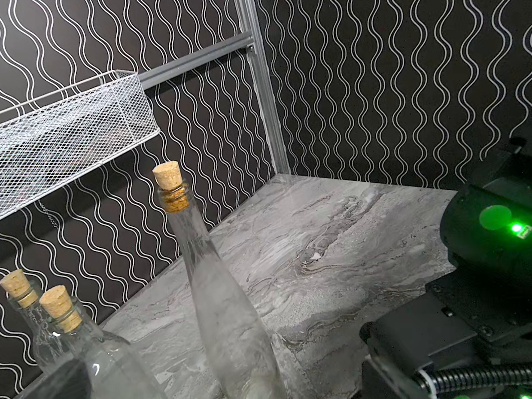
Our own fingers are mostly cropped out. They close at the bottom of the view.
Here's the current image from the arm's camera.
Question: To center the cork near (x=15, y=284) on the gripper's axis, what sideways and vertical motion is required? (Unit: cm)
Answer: left by 22.6 centimetres, down by 11.3 centimetres

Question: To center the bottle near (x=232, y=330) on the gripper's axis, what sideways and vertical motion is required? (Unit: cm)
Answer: right by 0.5 centimetres, down by 14.5 centimetres

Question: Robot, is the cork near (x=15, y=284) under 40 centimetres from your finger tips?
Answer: yes

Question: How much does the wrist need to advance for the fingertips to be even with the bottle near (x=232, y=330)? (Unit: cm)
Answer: approx. 15.0 centimetres

